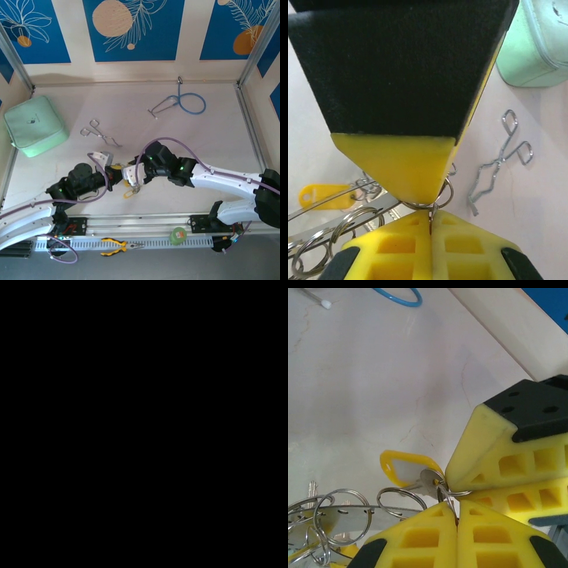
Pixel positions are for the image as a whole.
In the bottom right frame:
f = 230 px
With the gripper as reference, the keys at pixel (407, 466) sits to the left.
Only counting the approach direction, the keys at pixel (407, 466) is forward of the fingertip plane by 2.5 centimeters.
